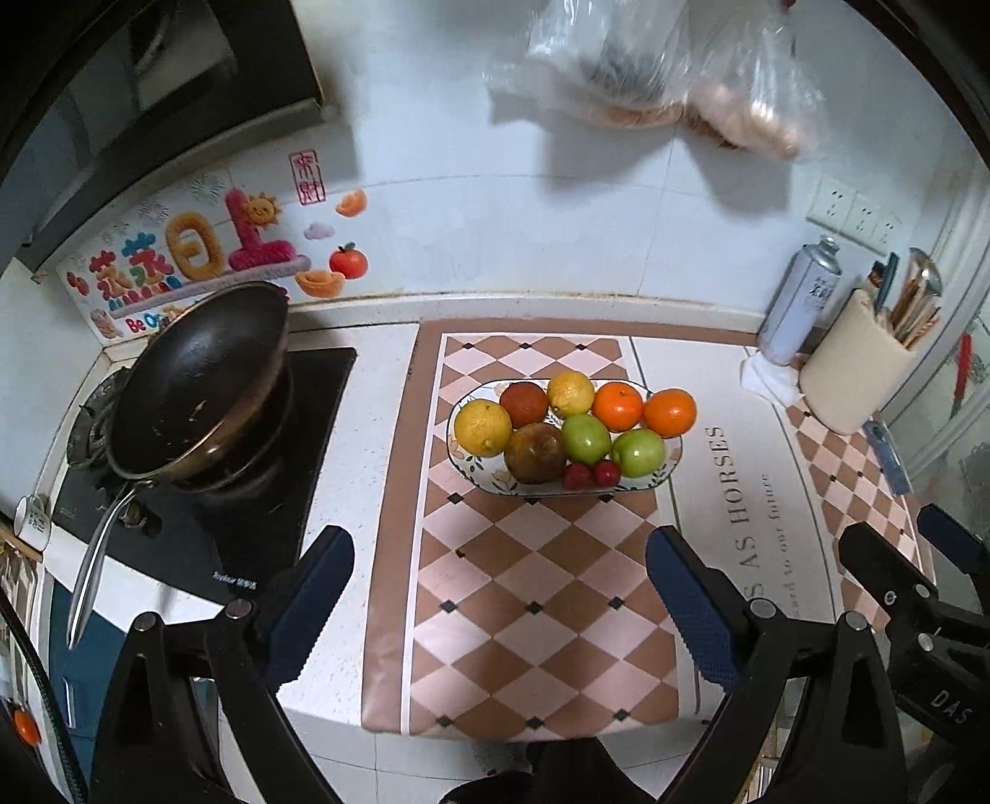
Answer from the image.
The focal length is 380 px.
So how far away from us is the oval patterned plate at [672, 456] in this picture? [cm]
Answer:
Approx. 41 cm.
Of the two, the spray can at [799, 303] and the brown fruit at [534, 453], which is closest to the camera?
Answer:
The brown fruit.
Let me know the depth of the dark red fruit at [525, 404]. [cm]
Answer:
Approx. 42 cm.
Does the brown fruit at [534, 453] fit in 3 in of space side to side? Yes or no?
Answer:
Yes.
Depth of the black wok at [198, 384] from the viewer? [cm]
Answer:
Approx. 43 cm.
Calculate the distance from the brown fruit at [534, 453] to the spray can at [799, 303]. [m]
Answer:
Approx. 0.50 m.
